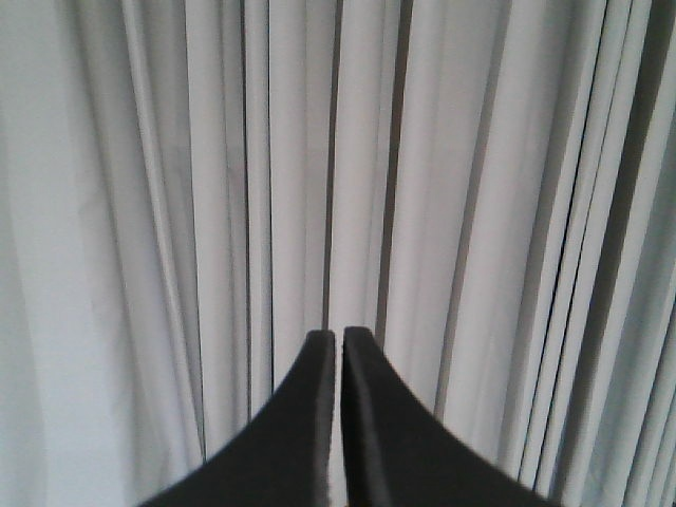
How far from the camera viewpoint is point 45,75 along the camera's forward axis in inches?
29.39

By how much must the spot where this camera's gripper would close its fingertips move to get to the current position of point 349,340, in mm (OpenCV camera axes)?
(2, -7, -6)

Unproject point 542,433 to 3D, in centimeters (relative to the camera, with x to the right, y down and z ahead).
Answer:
(40.8, 40.0, 106.7)

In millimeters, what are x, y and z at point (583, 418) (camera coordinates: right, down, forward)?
(489, 369, 1065)

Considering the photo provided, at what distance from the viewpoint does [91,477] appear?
0.912m

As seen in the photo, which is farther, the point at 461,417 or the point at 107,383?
the point at 461,417

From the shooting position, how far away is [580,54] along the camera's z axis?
84.8 centimetres

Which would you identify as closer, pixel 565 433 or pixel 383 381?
pixel 383 381

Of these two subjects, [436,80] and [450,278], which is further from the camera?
[450,278]

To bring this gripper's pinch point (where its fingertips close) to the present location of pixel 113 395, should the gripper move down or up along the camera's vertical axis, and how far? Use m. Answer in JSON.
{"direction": "down", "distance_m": 0.238}

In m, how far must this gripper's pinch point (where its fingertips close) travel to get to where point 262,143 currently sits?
0.769

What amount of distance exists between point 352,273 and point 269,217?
183 millimetres

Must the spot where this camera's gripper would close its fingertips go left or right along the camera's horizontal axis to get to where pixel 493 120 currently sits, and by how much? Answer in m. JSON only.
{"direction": "right", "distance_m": 0.256}

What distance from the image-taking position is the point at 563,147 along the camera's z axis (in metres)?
0.896

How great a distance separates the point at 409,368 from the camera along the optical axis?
1051 millimetres

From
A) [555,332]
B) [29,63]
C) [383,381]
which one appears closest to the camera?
[383,381]

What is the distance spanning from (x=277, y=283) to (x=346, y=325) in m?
0.161

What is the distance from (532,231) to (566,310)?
156 mm

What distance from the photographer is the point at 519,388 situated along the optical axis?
1.056m

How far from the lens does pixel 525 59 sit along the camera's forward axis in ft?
2.797

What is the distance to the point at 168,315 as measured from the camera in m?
0.958

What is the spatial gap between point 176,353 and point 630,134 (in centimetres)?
89.5

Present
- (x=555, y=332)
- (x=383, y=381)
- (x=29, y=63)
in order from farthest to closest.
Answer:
(x=555, y=332), (x=29, y=63), (x=383, y=381)

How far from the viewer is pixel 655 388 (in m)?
1.063

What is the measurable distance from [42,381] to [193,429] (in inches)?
11.82

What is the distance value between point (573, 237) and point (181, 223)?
2.272 feet

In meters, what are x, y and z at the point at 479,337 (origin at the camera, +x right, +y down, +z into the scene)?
(0.266, 0.196, 1.008)
